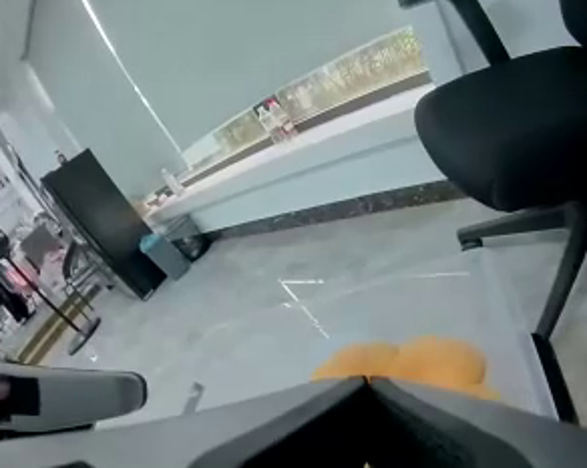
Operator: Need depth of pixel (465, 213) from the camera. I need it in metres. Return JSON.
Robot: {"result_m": 0.89}
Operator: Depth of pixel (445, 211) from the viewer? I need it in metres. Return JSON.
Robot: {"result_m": 0.95}
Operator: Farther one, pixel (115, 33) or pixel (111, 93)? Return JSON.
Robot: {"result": "pixel (111, 93)"}
